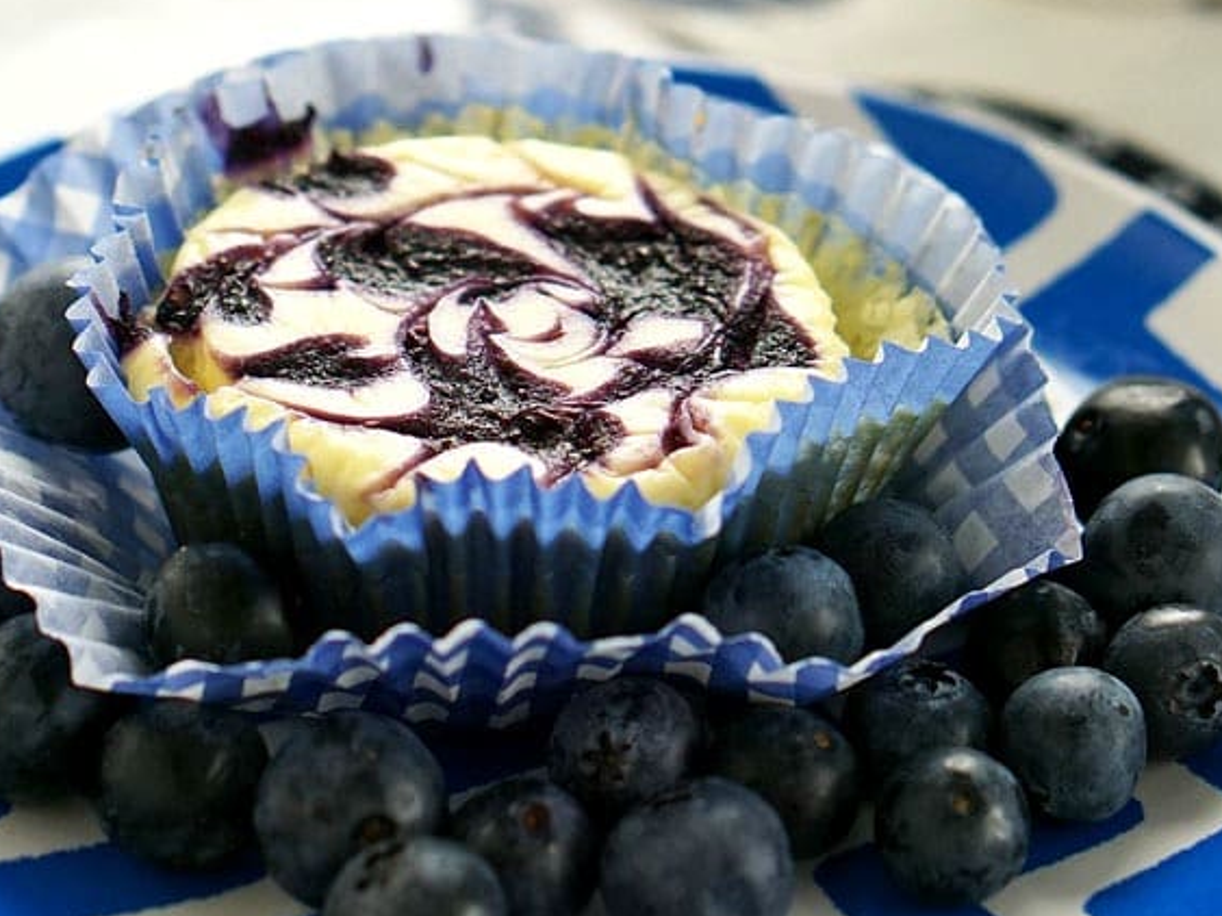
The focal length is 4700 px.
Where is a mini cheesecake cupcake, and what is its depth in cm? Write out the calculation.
Position in the image: (526, 326)
Edges: (81, 320), (1023, 341)
Span in the image = √((1023 - 81)² + (341 - 320)²) = 942 px
Real span ≈ 8.2 cm
Distance from the camera = focal length · real span / span in the image = 4700 · 8.2 / 942 = 40.9 cm
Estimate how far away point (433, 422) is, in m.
0.397
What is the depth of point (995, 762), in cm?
37.9
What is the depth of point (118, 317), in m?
0.407
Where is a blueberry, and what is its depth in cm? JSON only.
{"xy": [697, 875], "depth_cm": 36.6}
